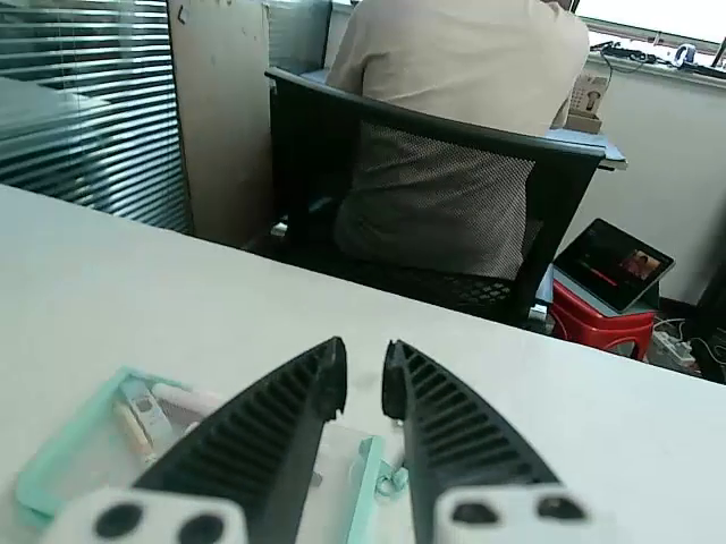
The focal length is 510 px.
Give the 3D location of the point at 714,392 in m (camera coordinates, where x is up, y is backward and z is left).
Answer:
(-0.129, -0.521, -0.361)

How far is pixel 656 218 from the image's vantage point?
200.6 centimetres

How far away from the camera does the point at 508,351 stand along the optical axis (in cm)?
51.8

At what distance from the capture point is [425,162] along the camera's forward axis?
768 millimetres

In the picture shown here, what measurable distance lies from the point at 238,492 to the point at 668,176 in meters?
2.22

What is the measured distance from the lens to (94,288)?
0.49 m

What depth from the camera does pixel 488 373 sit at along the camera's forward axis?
48.5cm

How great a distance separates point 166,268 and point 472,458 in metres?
0.51

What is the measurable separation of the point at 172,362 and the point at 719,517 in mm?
446

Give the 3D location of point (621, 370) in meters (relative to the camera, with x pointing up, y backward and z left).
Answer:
(-0.107, -0.526, -0.269)

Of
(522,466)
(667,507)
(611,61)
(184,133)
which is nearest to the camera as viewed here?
(522,466)

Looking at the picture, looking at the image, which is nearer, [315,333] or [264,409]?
[264,409]

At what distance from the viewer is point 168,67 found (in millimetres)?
1049

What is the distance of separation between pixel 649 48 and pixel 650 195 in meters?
0.54

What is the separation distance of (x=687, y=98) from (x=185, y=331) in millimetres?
1986

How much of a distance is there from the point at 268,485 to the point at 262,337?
1.295ft

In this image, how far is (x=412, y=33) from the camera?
2.429ft

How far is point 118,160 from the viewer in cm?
99.1

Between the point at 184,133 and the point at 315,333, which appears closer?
the point at 315,333

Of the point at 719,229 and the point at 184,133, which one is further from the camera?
the point at 719,229

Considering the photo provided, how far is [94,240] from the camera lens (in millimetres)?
570

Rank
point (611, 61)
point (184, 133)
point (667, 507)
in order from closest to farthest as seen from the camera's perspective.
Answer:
1. point (667, 507)
2. point (184, 133)
3. point (611, 61)

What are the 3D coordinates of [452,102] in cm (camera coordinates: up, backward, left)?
(24.2, -76.9, -14.2)
